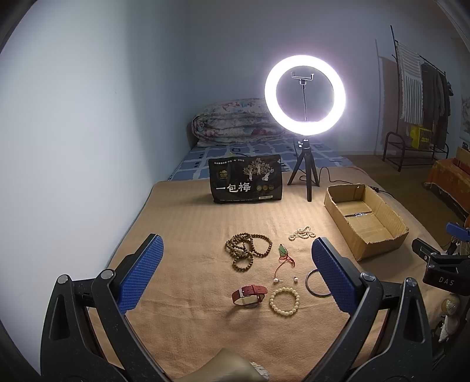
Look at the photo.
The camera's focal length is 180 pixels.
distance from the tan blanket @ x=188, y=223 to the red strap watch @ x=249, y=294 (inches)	12.5
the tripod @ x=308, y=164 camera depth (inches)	22.8
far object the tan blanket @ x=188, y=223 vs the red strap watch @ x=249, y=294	tan blanket
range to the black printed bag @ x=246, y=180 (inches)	23.4
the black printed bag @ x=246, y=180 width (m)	0.155
